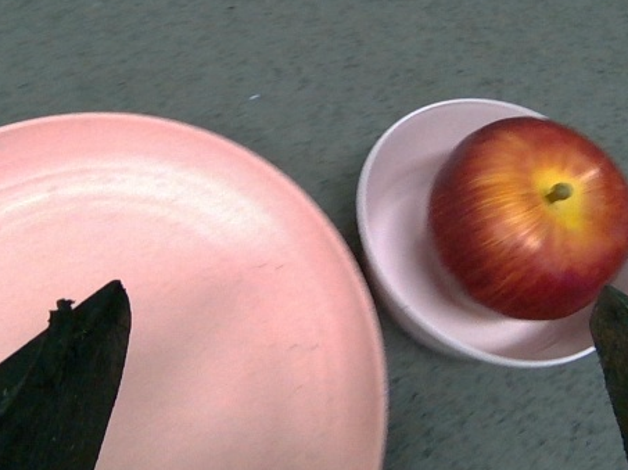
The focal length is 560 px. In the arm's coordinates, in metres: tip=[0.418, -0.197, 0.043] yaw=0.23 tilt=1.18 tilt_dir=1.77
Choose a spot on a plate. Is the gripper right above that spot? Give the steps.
Plate: at (247, 420)
Going straight down, the gripper lands at: (300, 467)
Error right in the picture: about -0.021 m
Error up in the picture: about 0.015 m
Picture right, in the arm's axes = (cos(yaw), sin(yaw)) = (cos(0.23), sin(0.23)) = (0.974, 0.228)
Picture up, in the arm's axes = (-sin(yaw), cos(yaw)) = (-0.228, 0.974)
Move = error right * picture right + error up * picture up = -0.021 * (0.974, 0.228) + 0.015 * (-0.228, 0.974) = (-0.024, 0.010) m
Target = tip + move = (0.418, -0.197) + (-0.024, 0.010) = (0.394, -0.187) m
Distance to move = sqrt((-0.024)^2 + 0.010^2) = 0.026 m
Lined up (within 0.02 m)? 0.026 >= 0.02, so no
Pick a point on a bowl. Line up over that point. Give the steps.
Bowl: at (390, 223)
Going straight down, the gripper lands at: (300, 467)
Error right in the picture: about 0.038 m
Error up in the picture: about 0.098 m
Picture right, in the arm's axes = (cos(yaw), sin(yaw)) = (cos(0.23), sin(0.23)) = (0.974, 0.228)
Picture up, in the arm's axes = (-sin(yaw), cos(yaw)) = (-0.228, 0.974)
Move = error right * picture right + error up * picture up = 0.038 * (0.974, 0.228) + 0.098 * (-0.228, 0.974) = (0.015, 0.104) m
Target = tip + move = (0.418, -0.197) + (0.015, 0.104) = (0.433, -0.093) m
Distance to move = sqrt(0.015^2 + 0.104^2) = 0.105 m
Already lined up (within 0.02 m)? 0.105 >= 0.02, so no
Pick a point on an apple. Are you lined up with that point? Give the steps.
Apple: at (531, 208)
Going straight down, the gripper lands at: (300, 467)
Error right in the picture: about 0.074 m
Error up in the picture: about 0.069 m
Picture right, in the arm's axes = (cos(yaw), sin(yaw)) = (cos(0.23), sin(0.23)) = (0.974, 0.228)
Picture up, in the arm's axes = (-sin(yaw), cos(yaw)) = (-0.228, 0.974)
Move = error right * picture right + error up * picture up = 0.074 * (0.974, 0.228) + 0.069 * (-0.228, 0.974) = (0.056, 0.084) m
Target = tip + move = (0.418, -0.197) + (0.056, 0.084) = (0.474, -0.113) m
Distance to move = sqrt(0.056^2 + 0.084^2) = 0.101 m
Lined up (within 0.02 m)? 0.101 >= 0.02, so no
